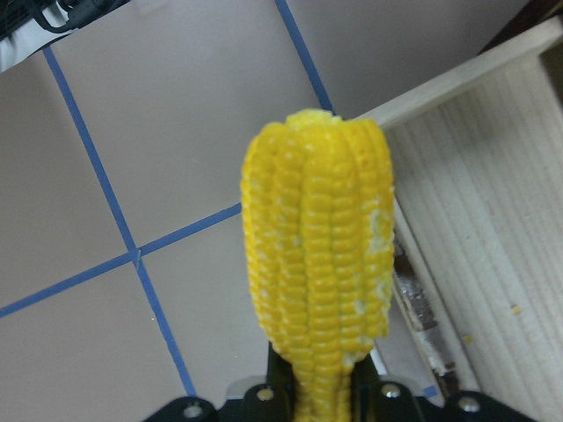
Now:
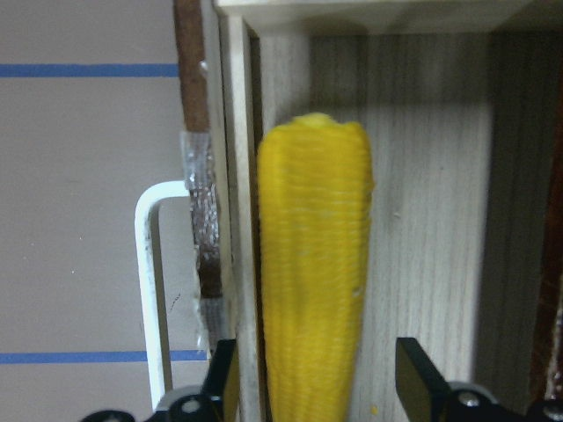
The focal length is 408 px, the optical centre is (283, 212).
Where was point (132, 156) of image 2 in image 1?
hidden
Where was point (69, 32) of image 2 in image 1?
[187, 185]
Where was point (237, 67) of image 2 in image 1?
hidden
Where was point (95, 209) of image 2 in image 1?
[238, 309]
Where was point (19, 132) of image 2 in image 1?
[170, 267]
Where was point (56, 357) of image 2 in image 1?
out of view
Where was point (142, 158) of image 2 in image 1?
hidden
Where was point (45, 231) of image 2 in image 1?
[205, 337]
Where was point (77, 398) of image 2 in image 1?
out of view
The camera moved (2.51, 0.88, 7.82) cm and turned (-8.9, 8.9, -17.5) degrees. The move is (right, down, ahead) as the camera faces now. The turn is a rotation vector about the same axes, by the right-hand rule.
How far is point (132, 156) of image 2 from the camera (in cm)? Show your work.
Match in image 1: hidden, so can't triangulate
Depth ≈ 32.4 cm
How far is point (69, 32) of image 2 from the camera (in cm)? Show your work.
Match in image 1: (187, 185)
Lens distortion: small
Corrected for the turn = (187, 185) rotated by (8.9, -8.9, 17.5) degrees = (138, 78)
Disparity in x = 138 − 69 = 69 px
Pixels from centre = 138 − 283 = -145 px
Depth = (focal length × move right − pixels from centre × move ahead) / disparity = (408 × 2.51 − (-145) × 7.82) / 69 = (1024.08 − (-1133.9)) / 69 = 2157.98 / 69 = 31.3 cm
